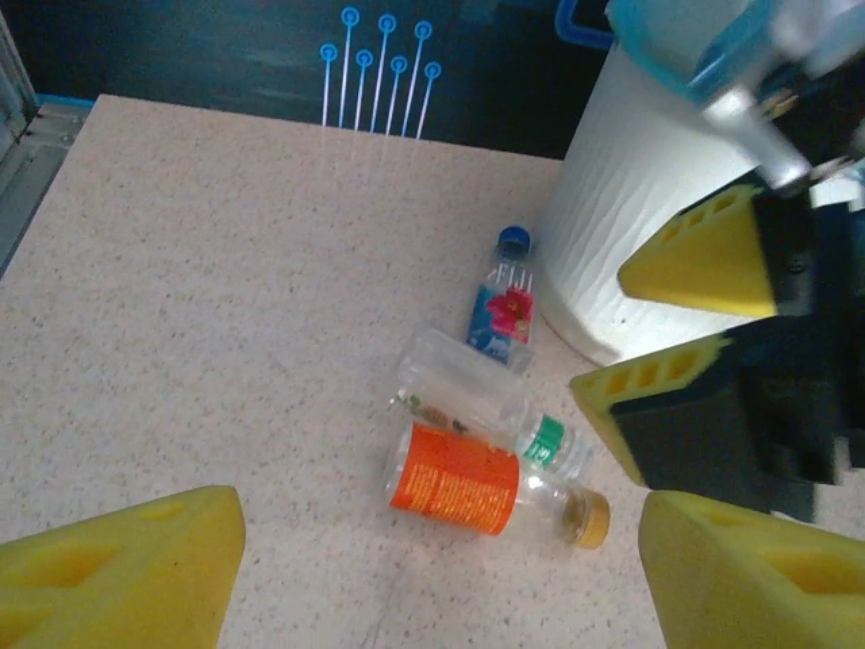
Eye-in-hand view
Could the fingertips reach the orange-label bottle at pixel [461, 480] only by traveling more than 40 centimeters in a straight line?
No

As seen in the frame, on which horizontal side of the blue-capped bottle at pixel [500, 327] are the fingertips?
Left

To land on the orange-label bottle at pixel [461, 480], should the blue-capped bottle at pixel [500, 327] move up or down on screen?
Down

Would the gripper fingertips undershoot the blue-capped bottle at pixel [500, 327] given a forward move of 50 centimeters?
No

